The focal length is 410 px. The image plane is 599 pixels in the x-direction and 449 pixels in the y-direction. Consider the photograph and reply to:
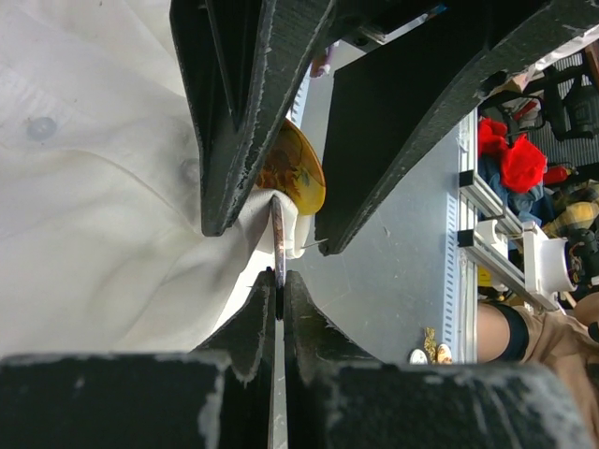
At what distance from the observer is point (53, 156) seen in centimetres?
22.6

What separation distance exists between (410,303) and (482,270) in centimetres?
30.2

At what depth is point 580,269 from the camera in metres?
0.856

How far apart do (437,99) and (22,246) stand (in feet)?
0.674

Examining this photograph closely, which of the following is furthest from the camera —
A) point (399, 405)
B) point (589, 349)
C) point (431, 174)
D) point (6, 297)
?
point (589, 349)

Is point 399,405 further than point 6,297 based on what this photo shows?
No

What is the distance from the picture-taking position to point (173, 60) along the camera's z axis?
0.310m

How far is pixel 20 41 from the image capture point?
8.85 inches

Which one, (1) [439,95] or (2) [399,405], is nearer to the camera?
(2) [399,405]

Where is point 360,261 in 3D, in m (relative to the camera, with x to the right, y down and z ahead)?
(0.071, 0.043, 0.476)

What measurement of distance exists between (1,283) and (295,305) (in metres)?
0.171

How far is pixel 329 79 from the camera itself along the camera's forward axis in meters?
0.489

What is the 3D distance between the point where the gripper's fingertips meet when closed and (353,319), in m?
0.319

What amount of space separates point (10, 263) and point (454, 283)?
23.65 inches

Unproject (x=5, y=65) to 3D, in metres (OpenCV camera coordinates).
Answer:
(-0.165, -0.089, 0.219)

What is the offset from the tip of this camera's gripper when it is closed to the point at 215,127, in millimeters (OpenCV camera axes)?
(-19, -49, -25)

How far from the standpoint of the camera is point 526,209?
3.977ft

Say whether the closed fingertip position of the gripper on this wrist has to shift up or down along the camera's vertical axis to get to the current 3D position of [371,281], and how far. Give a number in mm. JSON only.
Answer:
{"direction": "down", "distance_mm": 48}

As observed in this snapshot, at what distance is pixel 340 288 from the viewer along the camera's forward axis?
439 millimetres

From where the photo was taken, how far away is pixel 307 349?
75 millimetres

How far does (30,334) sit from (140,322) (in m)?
0.053

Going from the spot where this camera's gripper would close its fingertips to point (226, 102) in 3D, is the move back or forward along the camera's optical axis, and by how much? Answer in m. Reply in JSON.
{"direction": "back", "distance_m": 0.029}

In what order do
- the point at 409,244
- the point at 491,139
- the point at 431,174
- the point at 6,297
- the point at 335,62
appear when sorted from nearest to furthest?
the point at 6,297, the point at 335,62, the point at 409,244, the point at 431,174, the point at 491,139

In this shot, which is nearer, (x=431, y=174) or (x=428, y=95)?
(x=428, y=95)

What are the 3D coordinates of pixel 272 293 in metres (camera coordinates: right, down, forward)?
(-0.008, 0.020, 0.115)

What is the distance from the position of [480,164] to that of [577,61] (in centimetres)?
290.6

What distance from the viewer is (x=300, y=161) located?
0.441 feet
